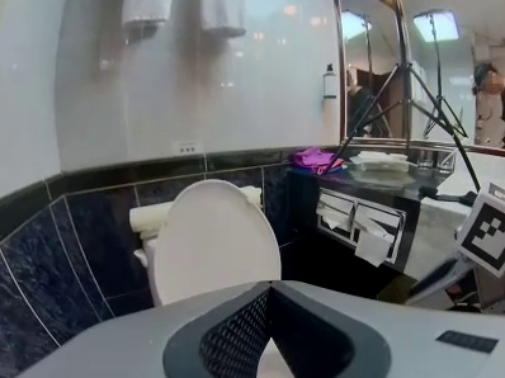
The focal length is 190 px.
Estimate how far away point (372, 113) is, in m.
0.641
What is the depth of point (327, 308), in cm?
6.5
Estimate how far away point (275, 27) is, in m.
0.658
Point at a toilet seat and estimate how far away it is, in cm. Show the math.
Location: (216, 240)
Endpoints: (156, 248), (268, 224)
Span in pixels = sqrt((268 - 156)^2 + (248 - 224)^2) = 115 px
Physical span: about 30.3 cm
Distance from the camera = focal length * physical span / span in pixels = 190 * 30.3 / 115 = 50.1 cm
